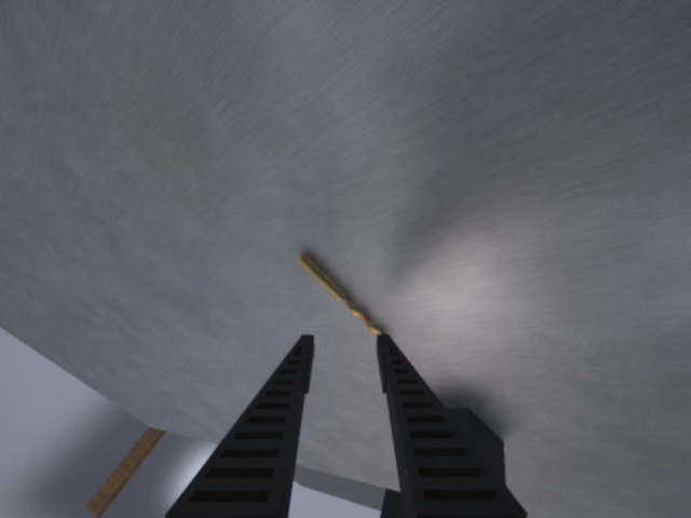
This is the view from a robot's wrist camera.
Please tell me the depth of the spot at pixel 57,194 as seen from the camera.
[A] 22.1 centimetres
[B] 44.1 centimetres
[A] 22.1 centimetres
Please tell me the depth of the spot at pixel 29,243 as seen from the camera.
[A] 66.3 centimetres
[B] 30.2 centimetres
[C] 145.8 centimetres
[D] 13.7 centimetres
[B] 30.2 centimetres
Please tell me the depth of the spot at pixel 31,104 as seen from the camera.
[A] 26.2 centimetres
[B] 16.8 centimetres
[B] 16.8 centimetres
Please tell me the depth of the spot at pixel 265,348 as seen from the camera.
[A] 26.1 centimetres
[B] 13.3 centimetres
[A] 26.1 centimetres
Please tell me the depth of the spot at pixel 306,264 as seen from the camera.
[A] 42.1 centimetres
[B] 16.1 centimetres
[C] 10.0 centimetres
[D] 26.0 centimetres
[B] 16.1 centimetres
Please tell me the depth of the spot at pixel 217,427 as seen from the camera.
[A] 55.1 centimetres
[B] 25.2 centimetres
[A] 55.1 centimetres
